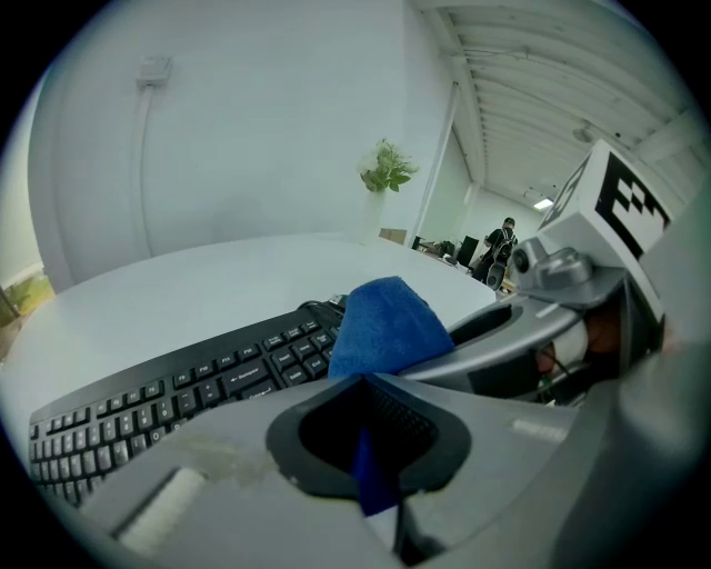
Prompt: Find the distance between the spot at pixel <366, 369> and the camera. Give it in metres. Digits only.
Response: 0.088

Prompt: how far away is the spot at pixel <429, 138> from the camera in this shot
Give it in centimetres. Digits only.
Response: 107.4

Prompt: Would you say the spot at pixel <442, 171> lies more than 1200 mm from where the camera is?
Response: Yes.

